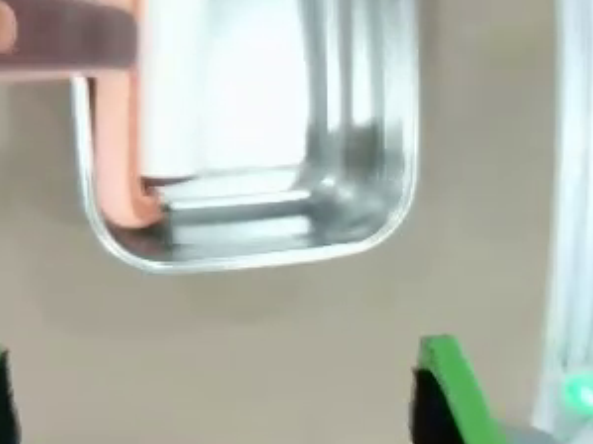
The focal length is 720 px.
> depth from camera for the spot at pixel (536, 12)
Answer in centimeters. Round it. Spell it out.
Thirty-five centimetres.
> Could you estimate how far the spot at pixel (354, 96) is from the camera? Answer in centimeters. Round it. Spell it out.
Thirty-two centimetres.
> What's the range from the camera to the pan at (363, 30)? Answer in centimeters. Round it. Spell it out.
Thirty centimetres.
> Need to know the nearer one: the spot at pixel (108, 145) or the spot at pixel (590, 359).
The spot at pixel (108, 145).
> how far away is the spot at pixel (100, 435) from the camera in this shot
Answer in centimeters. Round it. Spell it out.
Thirty-three centimetres.
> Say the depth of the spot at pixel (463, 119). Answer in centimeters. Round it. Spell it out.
Thirty-five centimetres.
